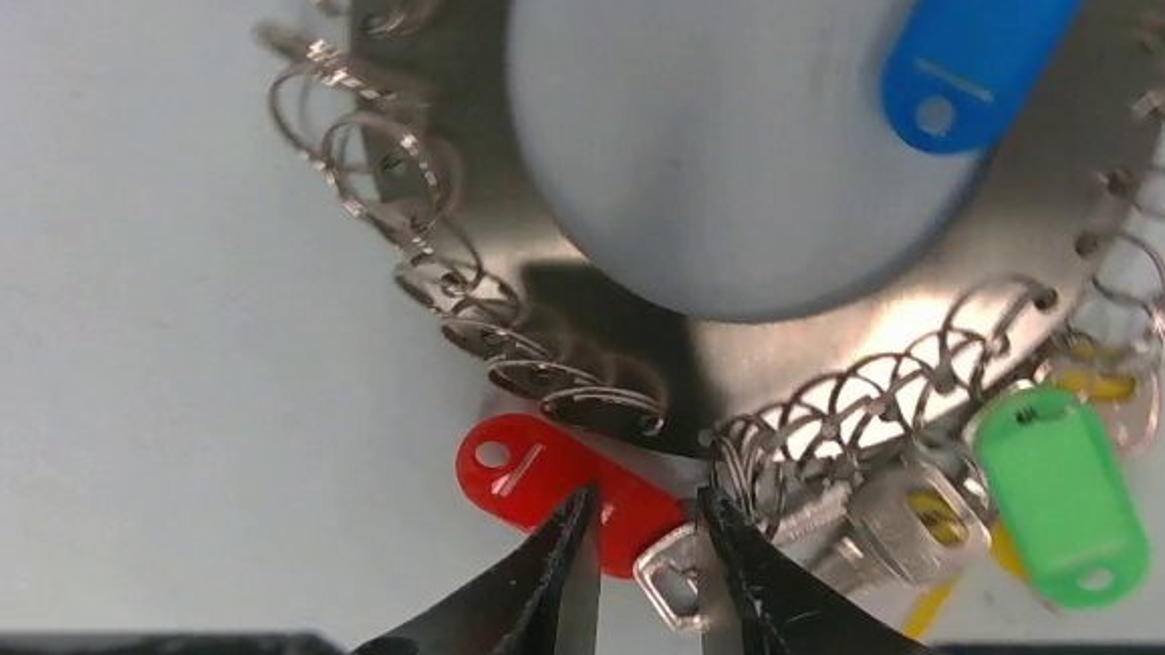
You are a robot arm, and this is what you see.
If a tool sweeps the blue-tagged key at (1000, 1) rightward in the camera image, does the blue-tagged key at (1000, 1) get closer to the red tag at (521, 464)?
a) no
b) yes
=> a
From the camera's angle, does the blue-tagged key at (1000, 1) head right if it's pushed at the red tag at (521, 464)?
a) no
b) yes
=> a
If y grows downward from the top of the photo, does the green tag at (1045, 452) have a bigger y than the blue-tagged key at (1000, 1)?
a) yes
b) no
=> a
